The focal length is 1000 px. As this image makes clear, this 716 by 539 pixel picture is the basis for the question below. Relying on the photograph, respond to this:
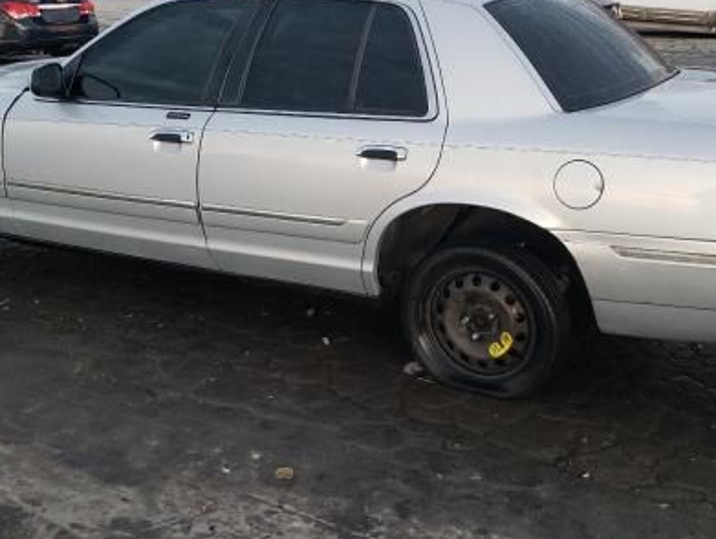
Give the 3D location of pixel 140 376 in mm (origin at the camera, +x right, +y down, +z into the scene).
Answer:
(-921, 451, 4324)

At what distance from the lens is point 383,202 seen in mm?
3920

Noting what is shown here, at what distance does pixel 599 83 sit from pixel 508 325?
103 centimetres

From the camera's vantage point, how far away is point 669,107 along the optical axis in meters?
3.76

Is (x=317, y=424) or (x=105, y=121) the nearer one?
(x=317, y=424)

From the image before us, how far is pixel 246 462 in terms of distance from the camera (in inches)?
142

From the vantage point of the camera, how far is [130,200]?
4.59 m

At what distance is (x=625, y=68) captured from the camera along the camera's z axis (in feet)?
13.8

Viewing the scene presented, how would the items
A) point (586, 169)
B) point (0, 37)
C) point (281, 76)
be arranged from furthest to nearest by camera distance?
point (0, 37)
point (281, 76)
point (586, 169)

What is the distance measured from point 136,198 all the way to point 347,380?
1274 millimetres

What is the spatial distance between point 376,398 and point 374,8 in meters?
1.60

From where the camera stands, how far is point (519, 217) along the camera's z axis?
144 inches

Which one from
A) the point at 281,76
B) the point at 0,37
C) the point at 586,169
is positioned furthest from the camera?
the point at 0,37

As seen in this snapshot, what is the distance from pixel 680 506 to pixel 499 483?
0.59 metres

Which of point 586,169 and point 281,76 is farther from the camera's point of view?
point 281,76

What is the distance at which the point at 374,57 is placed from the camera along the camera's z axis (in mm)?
4060

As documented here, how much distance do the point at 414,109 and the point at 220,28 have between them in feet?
3.63

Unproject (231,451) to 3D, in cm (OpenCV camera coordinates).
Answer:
(-45, 66, 369)

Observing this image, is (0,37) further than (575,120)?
Yes

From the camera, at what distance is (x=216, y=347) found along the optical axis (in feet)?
15.2

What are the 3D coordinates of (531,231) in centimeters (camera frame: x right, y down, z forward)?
(67, -14, 385)

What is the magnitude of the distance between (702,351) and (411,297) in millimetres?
1420

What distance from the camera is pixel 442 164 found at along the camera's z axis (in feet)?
12.4
